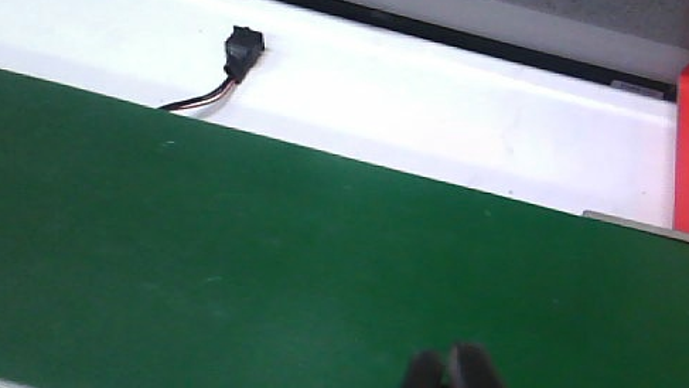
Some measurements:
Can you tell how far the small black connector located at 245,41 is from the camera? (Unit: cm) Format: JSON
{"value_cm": 47.2}

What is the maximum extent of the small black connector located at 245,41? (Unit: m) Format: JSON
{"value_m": 0.035}

